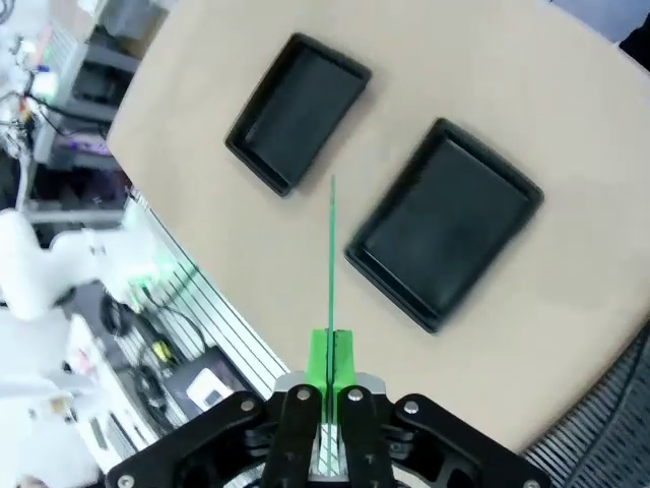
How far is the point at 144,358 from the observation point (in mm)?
850

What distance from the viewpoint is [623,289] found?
0.960 feet

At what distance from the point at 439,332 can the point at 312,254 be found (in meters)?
0.186

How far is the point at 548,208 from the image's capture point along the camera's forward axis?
33.2cm

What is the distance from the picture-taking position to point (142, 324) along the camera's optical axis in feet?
2.606

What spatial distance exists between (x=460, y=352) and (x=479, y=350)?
0.074 ft

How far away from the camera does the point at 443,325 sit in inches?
14.28

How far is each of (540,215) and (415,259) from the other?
150 mm

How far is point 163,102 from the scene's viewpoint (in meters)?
0.598

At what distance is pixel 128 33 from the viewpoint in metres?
1.368

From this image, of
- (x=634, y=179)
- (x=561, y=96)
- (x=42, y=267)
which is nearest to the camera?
(x=634, y=179)

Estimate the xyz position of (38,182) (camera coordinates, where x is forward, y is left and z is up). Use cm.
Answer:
(199.1, 205.6, 51.0)

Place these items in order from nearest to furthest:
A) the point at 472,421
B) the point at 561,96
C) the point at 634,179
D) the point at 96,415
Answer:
the point at 634,179
the point at 561,96
the point at 472,421
the point at 96,415

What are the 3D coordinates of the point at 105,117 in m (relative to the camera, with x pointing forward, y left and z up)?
(1.463, 1.074, 0.666)

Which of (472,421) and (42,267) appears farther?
(42,267)

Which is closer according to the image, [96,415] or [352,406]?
[352,406]

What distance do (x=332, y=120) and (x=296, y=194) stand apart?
0.355ft

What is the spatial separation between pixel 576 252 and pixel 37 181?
289.8 cm

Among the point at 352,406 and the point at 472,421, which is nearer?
the point at 352,406

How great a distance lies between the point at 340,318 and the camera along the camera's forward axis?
0.451 meters

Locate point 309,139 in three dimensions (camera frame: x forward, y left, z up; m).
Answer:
(0.459, 0.020, 0.149)

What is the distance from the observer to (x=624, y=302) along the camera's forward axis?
0.958ft

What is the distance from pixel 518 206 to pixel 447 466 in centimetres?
33.1
